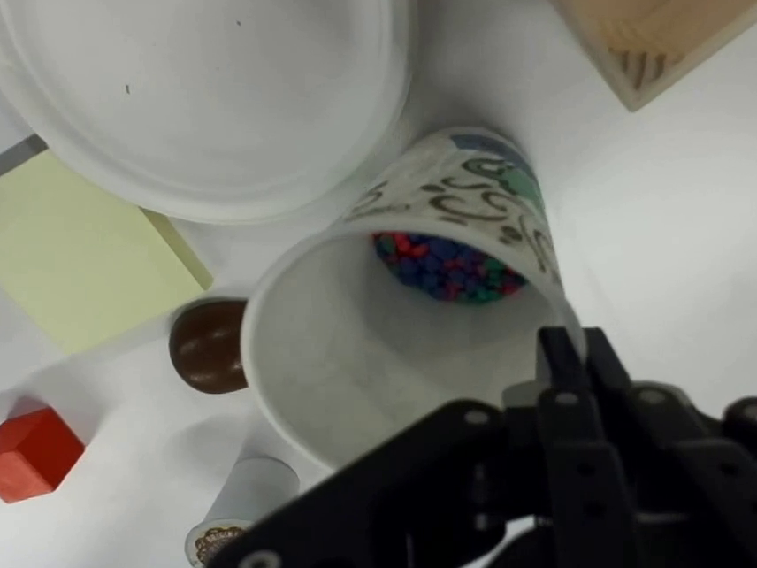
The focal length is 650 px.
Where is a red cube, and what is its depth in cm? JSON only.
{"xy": [26, 455], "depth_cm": 29.4}
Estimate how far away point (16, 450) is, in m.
0.29
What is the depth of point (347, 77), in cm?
22.6
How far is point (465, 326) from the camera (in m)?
0.23
